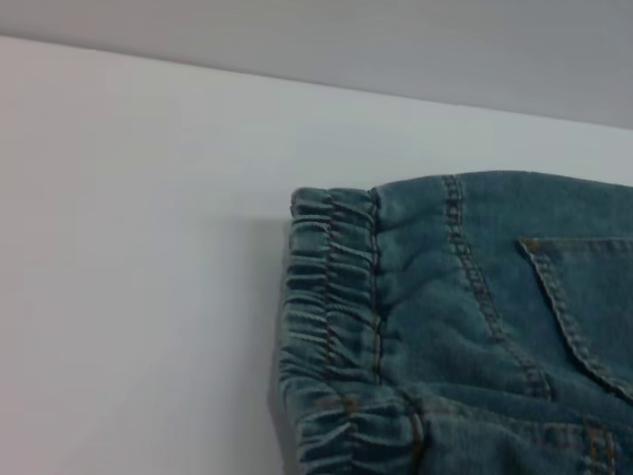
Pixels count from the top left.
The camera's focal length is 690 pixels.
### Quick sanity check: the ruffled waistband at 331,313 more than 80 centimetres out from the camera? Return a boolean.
False

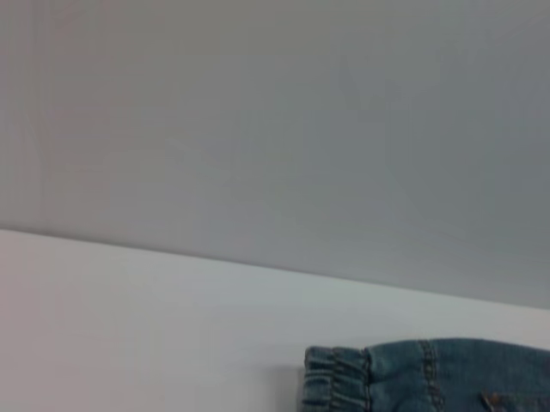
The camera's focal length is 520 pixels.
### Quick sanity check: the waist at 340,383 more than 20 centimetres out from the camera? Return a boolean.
True

